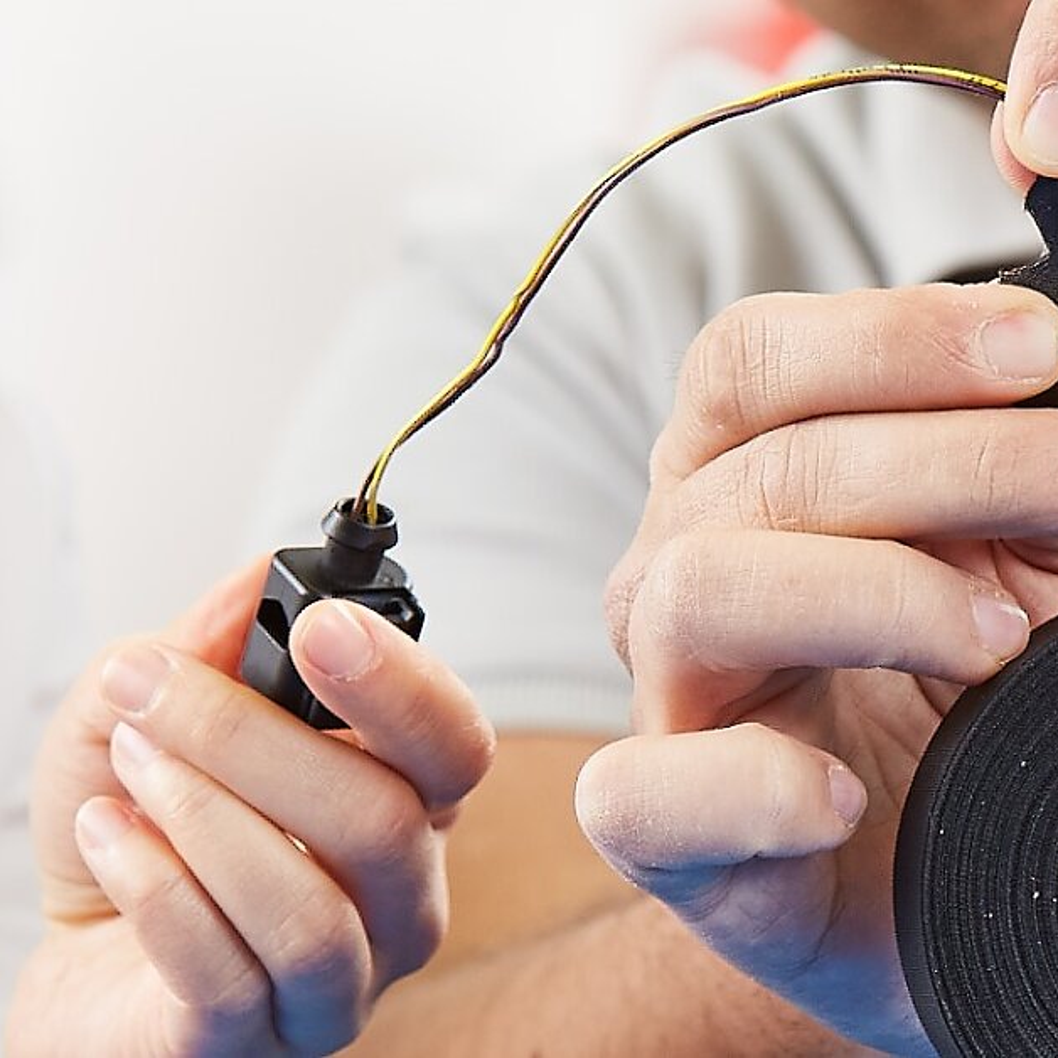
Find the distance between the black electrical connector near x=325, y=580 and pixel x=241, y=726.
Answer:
Approx. 2.7 centimetres
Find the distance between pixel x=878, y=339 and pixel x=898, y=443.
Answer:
Approx. 1.4 centimetres
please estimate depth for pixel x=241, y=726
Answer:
Approx. 44.0 centimetres
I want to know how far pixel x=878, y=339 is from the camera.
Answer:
Approx. 39.0 centimetres
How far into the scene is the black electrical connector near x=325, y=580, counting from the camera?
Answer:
Approx. 43.0 centimetres
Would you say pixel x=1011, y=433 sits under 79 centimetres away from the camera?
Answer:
Yep
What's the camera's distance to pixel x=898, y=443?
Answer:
Approx. 38.6 centimetres
